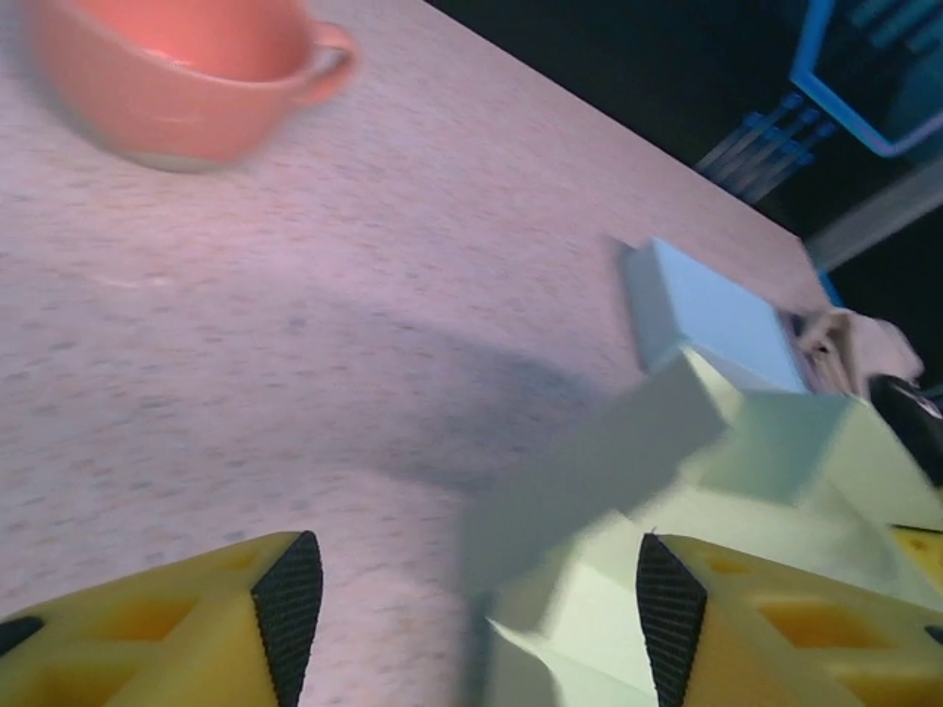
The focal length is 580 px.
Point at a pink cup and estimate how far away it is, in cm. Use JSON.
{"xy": [181, 84], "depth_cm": 21.4}
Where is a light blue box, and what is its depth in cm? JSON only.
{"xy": [682, 302], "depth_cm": 42.5}
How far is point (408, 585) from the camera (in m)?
0.243
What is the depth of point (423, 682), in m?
0.225
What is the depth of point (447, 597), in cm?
24.9
